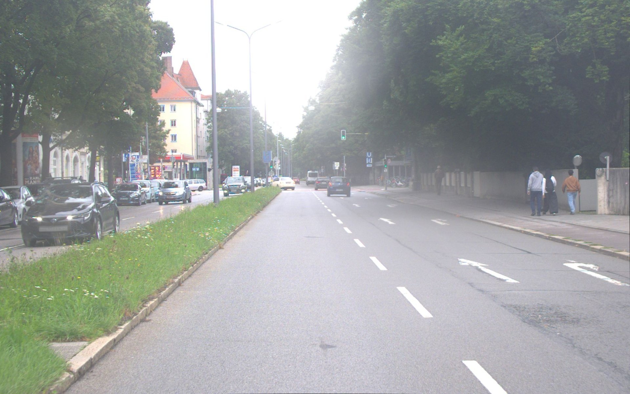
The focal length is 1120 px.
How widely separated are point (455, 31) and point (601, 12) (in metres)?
7.50

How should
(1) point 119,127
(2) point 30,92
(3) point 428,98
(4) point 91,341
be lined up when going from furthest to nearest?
(1) point 119,127 > (3) point 428,98 > (2) point 30,92 > (4) point 91,341

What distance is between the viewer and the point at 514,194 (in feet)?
184

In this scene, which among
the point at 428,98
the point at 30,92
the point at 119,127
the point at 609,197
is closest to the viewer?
the point at 609,197

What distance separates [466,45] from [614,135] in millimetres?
7597

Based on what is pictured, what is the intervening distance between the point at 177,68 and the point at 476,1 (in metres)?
39.3

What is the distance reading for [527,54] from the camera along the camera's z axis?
4098cm

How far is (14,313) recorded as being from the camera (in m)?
10.4

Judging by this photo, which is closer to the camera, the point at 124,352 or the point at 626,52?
the point at 124,352

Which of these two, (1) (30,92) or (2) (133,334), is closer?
(2) (133,334)

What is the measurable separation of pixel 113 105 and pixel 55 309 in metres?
48.4

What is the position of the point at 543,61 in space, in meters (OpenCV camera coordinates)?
(8.23, -4.66, 40.17)

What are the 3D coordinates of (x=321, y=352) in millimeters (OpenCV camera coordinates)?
(75, 1391, 9854)

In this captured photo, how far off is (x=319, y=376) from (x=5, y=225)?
95.7 ft

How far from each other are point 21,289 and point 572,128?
3549 centimetres

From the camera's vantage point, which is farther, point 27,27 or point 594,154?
point 594,154

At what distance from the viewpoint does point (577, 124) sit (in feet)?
145

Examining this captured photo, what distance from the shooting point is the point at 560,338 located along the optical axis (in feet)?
35.2

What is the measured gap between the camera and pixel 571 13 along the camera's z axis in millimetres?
40139

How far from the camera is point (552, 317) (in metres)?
12.3

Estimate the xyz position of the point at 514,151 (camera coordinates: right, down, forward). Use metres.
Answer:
(10.20, -2.08, 56.79)

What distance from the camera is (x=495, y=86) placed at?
46.6 meters

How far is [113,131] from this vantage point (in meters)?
67.6
